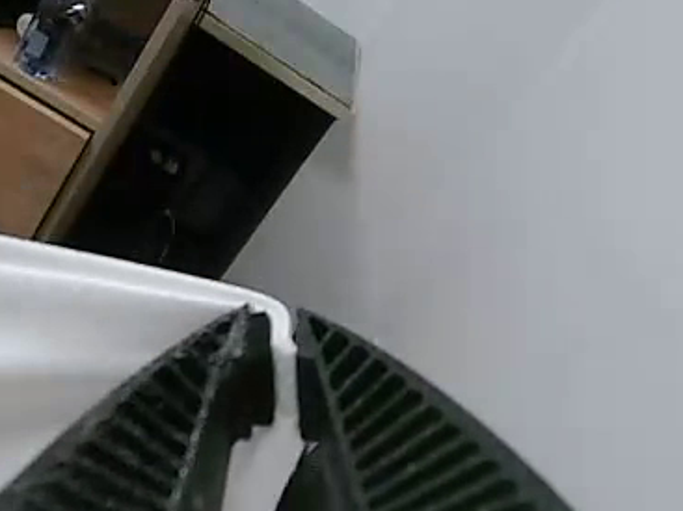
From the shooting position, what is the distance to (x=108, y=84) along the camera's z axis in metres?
1.013

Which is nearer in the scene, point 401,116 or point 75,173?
point 75,173

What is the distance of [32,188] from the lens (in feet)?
3.151

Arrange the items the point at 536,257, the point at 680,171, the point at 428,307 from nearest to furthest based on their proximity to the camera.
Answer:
1. the point at 680,171
2. the point at 536,257
3. the point at 428,307

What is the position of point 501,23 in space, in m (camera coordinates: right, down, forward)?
(0.274, -0.399, 1.430)

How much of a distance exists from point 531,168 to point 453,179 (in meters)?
0.217

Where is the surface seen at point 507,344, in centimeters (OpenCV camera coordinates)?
(22.1, 11.9, 113.7)

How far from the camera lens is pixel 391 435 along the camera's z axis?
0.101 m

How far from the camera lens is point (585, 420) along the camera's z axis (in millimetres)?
924

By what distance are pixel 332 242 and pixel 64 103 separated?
0.737 meters

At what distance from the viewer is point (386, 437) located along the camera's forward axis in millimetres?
101

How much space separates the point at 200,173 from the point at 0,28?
1.359 feet

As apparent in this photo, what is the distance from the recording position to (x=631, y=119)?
3.605 feet

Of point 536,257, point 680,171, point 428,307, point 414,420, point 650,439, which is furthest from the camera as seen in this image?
point 428,307

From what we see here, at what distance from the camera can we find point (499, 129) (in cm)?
144.4

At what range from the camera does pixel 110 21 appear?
3.271ft

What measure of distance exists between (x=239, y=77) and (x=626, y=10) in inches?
22.80

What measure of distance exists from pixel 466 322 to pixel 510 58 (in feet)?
1.565

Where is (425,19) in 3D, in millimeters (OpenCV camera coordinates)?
(147, -416, 1466)

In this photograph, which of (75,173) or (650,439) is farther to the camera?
(75,173)

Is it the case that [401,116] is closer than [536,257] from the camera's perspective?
No

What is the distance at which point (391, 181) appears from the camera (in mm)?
1536

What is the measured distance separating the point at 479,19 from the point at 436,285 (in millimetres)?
465
